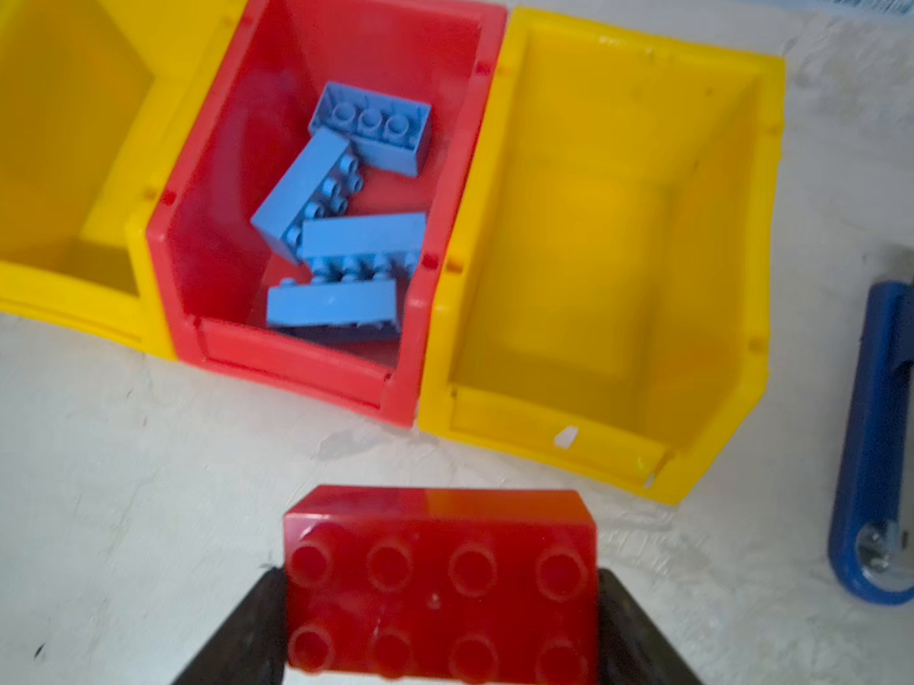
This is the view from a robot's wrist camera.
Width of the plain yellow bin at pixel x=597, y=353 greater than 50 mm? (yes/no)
yes
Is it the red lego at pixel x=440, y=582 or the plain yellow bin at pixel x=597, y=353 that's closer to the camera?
That's the red lego.
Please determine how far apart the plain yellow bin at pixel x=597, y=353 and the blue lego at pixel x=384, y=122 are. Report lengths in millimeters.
About 171 mm apart.
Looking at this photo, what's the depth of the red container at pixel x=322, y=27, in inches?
About 8.8 in from the camera.
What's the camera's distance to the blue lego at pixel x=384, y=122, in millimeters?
It's 254 mm away.
